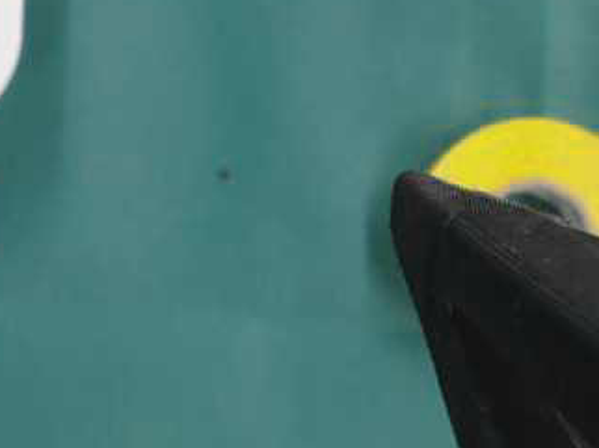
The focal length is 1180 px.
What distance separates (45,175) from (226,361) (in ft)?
0.28

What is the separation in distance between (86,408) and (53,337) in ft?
0.08

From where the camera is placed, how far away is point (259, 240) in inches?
15.22

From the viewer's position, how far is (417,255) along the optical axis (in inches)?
6.21

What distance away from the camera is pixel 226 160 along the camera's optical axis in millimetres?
387

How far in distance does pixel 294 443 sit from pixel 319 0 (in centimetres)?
14.4

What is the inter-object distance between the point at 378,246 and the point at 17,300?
11.8 cm

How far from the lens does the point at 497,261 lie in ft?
0.41

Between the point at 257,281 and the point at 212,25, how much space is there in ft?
0.28

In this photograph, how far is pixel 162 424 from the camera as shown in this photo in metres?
0.38

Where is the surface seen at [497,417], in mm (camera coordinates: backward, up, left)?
(-137, -21, -22)

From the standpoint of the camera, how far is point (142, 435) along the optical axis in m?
0.38

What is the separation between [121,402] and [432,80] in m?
0.15

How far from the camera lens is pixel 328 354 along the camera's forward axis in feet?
1.27

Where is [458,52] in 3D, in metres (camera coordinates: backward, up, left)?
(-0.396, 0.057, -0.052)

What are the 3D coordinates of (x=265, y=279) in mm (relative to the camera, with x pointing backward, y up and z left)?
(-386, -18, 11)

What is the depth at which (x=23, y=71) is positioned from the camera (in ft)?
1.25

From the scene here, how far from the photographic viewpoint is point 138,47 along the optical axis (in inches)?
15.20
